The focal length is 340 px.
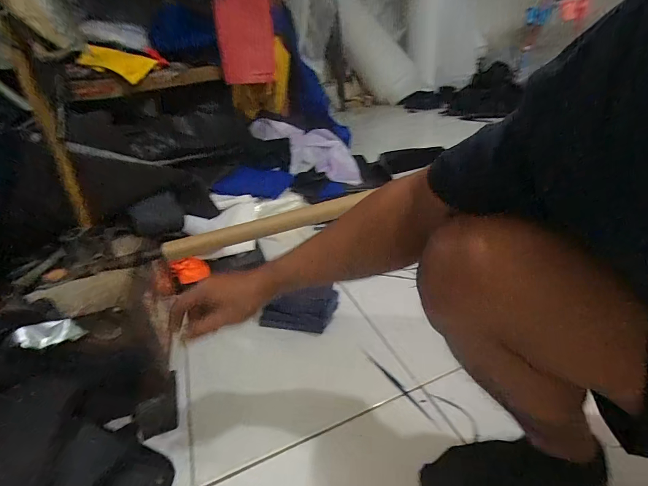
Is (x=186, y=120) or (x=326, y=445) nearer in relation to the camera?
(x=326, y=445)

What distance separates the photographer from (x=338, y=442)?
0.55m

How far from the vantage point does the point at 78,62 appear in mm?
1220

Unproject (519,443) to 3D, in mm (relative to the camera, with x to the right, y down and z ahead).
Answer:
(279, 287, 490)

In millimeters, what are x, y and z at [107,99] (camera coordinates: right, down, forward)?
(-835, -551, 1320)

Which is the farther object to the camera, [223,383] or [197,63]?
[197,63]

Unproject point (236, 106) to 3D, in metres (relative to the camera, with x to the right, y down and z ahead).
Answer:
(-0.416, -0.649, 1.631)

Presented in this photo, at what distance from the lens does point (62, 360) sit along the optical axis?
0.52 metres

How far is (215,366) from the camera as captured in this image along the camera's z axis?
2.286ft

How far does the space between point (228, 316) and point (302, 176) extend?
3.659 ft

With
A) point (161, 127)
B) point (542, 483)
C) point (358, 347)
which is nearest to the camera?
point (542, 483)

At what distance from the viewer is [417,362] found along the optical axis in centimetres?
65.8

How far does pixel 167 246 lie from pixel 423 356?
21.48 inches

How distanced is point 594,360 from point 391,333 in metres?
0.49

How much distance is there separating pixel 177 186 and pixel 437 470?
32.49 inches

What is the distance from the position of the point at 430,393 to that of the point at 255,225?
466 millimetres

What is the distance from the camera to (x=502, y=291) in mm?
266

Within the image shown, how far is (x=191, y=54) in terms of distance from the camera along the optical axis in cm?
143.5

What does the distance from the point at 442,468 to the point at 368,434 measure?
120mm

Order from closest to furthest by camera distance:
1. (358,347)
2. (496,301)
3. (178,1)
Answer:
(496,301) → (358,347) → (178,1)

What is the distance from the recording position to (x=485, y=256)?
0.26 metres

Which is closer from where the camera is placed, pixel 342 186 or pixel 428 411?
pixel 428 411

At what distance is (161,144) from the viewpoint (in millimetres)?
1312
